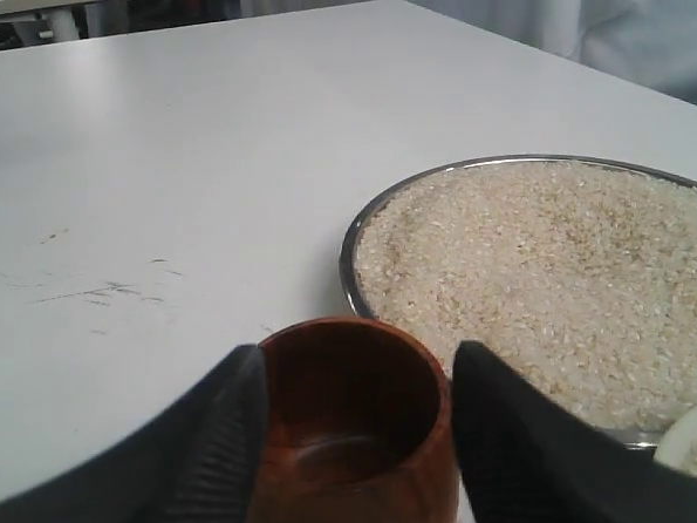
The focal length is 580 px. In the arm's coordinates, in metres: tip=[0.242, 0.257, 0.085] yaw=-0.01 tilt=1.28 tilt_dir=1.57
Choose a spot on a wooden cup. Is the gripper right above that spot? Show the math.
Wooden cup: pixel (336, 386)
Going straight down, the gripper lands at: (359, 514)
Error right in the image ≈ -0.007 m
Error up in the image ≈ 0.063 m
Image right, in the arm's axes = (cos(yaw), sin(yaw)) = (cos(-0.01), sin(-0.01)) = (1.000, -0.010)
Image up, in the arm's axes = (-sin(yaw), cos(yaw)) = (0.010, 1.000)
Move = error right × image right + error up × image up = -0.007 × (1.000, -0.010) + 0.063 × (0.010, 1.000) = (-0.006, 0.063) m
Goal = tip + move = (0.242, 0.257) + (-0.006, 0.063) = (0.236, 0.320) m
Length of the move = √((-0.006)² + 0.063²) = 0.063 m
Lined up (within 0.02 m)? 0.063 ≥ 0.02, so no
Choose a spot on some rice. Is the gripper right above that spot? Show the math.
Rice: pixel (583, 270)
Going straight down, the gripper lands at: (359, 514)
Error right in the image ≈ 0.120 m
Error up in the image ≈ 0.161 m
Image right, in the arm's axes = (cos(yaw), sin(yaw)) = (cos(-0.01), sin(-0.01)) = (1.000, -0.010)
Image up, in the arm's axes = (-sin(yaw), cos(yaw)) = (0.010, 1.000)
Move = error right × image right + error up × image up = 0.120 × (1.000, -0.010) + 0.161 × (0.010, 1.000) = (0.122, 0.160) m
Goal = tip + move = (0.242, 0.257) + (0.122, 0.160) = (0.364, 0.417) m
Length of the move = √(0.122² + 0.160²) = 0.201 m
Lined up (within 0.02 m)? 0.201 ≥ 0.02, so no
